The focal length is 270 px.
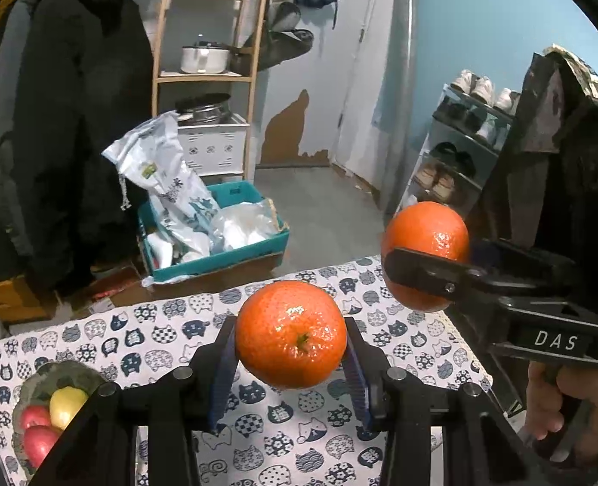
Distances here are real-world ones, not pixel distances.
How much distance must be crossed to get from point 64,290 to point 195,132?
0.68 meters

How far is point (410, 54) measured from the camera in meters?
1.13

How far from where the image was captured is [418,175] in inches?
45.04

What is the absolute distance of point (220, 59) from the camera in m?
0.62

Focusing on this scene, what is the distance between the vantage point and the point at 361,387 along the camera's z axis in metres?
0.07

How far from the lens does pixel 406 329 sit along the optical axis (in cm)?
47.8

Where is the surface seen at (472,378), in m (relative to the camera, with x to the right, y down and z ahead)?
(0.347, 0.260, 0.387)

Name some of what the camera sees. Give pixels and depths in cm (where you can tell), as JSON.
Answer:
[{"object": "yellow fruit", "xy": [68, 403]}, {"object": "cat-print cloth", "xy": [290, 438], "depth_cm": 29.4}, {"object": "dark bowl", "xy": [57, 373]}, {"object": "hanging black coat", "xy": [66, 136]}, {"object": "small mandarin", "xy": [291, 334], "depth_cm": 8.7}, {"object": "wooden shelf", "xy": [204, 76], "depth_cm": 59.0}]

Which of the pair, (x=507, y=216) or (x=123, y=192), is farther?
(x=507, y=216)

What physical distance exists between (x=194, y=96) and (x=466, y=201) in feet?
3.92

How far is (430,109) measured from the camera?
1.20 metres

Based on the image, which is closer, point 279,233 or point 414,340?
point 414,340

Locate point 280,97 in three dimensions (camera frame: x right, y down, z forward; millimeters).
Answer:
(-106, -912, 1474)

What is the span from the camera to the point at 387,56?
132.5 cm

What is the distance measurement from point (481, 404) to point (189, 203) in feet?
2.06

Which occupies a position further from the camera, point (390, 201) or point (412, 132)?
point (390, 201)

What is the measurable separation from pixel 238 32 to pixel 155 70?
41.7cm

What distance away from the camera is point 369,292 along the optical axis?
536 millimetres
